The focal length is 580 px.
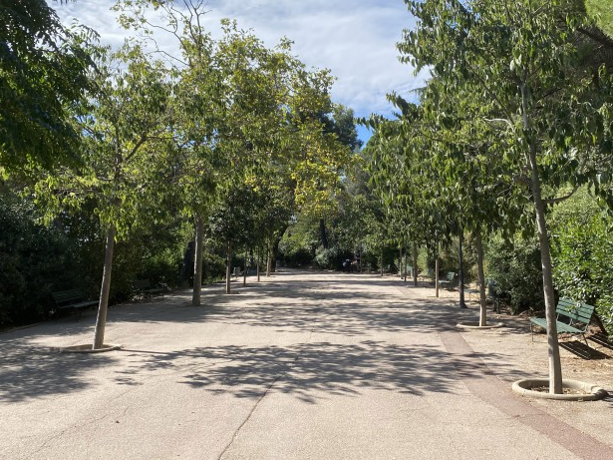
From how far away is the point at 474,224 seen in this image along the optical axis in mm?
7531

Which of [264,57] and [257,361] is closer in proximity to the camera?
[257,361]

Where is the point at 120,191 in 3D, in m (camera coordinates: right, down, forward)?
(-3.19, -0.67, 10.11)

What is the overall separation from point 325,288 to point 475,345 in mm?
18595

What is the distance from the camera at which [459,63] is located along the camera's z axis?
703 centimetres

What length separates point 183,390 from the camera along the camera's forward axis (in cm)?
749

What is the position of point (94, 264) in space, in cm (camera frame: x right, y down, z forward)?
(-662, 109, 1843)

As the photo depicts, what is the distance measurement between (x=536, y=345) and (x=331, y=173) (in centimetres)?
1046

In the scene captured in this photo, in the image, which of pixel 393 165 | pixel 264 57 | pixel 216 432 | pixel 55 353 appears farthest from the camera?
pixel 264 57

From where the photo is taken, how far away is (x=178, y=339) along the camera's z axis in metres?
12.0

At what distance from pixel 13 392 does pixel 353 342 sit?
20.3 feet

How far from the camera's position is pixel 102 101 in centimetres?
984

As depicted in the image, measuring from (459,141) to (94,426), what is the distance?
215 inches

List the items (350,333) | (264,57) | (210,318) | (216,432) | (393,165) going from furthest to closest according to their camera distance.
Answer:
(264,57) > (210,318) > (350,333) > (393,165) > (216,432)

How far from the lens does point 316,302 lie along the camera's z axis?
69.0ft

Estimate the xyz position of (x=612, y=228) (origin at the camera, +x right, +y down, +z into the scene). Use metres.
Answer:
(3.97, -0.03, 7.46)

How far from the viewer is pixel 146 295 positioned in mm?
22908

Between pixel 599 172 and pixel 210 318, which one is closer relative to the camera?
pixel 599 172

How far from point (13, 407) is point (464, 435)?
498 centimetres

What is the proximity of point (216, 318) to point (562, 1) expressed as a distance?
37.7ft

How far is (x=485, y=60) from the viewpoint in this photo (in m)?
7.16

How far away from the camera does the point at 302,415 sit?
6251 millimetres

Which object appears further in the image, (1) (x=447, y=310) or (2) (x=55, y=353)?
(1) (x=447, y=310)
